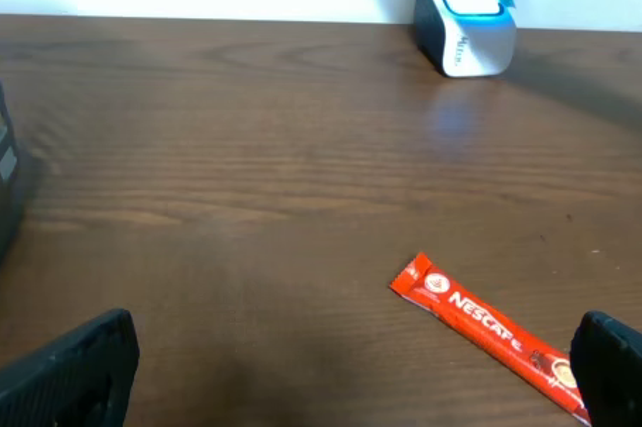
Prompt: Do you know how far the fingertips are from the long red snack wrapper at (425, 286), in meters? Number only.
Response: 0.195

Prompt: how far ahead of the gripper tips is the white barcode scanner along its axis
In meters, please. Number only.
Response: 0.427

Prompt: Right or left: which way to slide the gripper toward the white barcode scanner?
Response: right

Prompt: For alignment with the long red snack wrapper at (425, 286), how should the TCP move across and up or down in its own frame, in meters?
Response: 0.045 to the right, then 0.114 down

